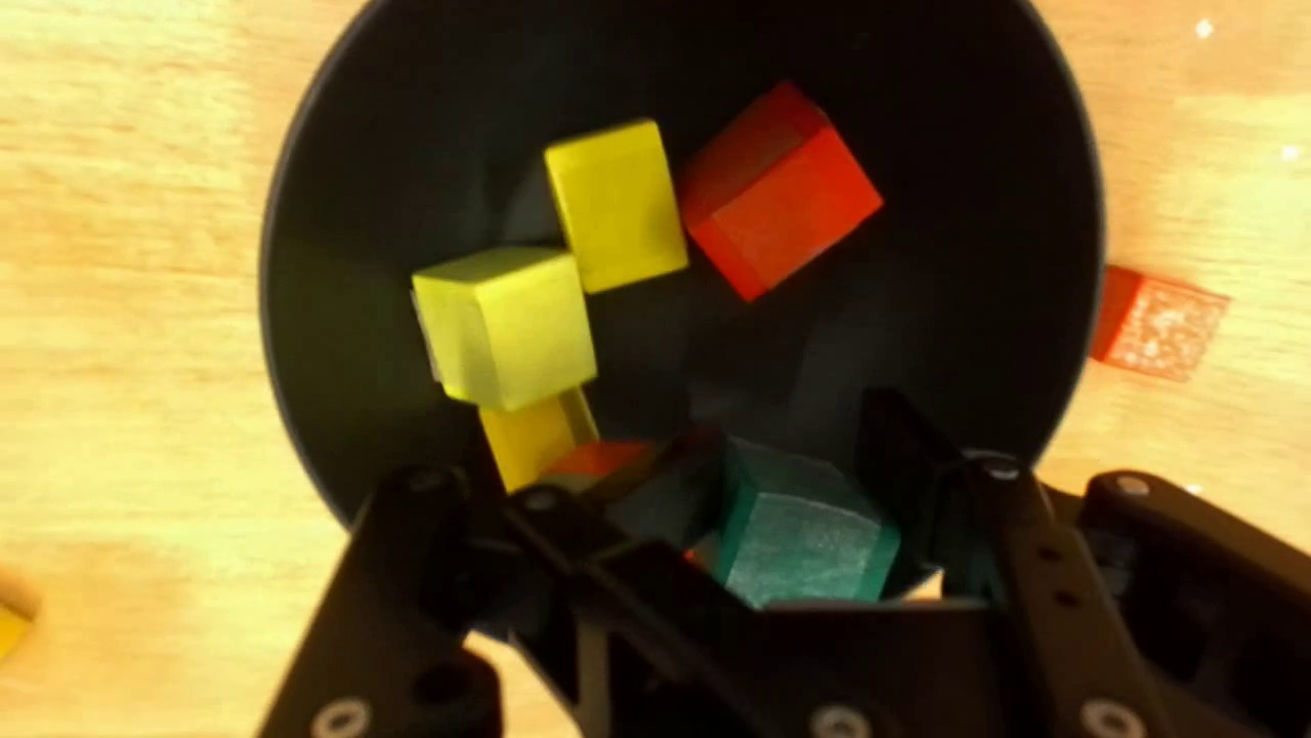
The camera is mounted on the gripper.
To grasp the darker yellow block seen at column 619, row 210, what opening width is needed, in inches? Number only.
Answer: 1
Would the red block seen at column 784, row 204 make it through a 0.88 inches-wide passage? (Y/N)
Answer: N.
Would you say the darker yellow block seen at column 619, row 210 or the green block seen at column 808, row 549 is farther from the camera?
Answer: darker yellow block
